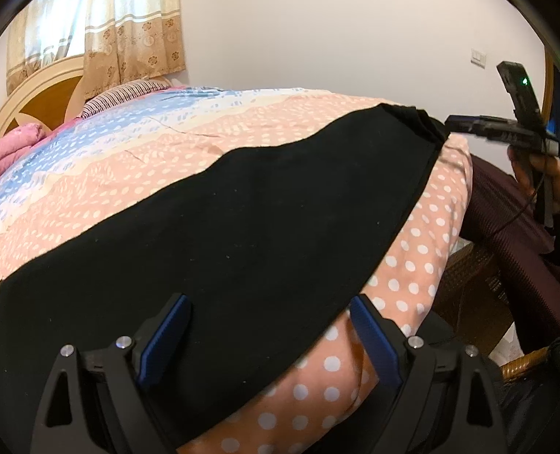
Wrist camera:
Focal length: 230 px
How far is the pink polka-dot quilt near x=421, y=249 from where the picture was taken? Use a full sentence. In this image, the depth of the pink polka-dot quilt near x=421, y=249 is roughly 15 centimeters.
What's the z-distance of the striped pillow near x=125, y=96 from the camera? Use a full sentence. As far as I can tell, the striped pillow near x=125, y=96 is 103 centimeters from the camera.
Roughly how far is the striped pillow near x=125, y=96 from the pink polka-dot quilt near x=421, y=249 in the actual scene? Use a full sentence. The segment joining the striped pillow near x=125, y=96 and the pink polka-dot quilt near x=421, y=249 has a length of 166 centimeters.
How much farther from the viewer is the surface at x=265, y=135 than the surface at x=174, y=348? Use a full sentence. Relative to the surface at x=174, y=348, the surface at x=265, y=135 is further back by 21 centimeters.
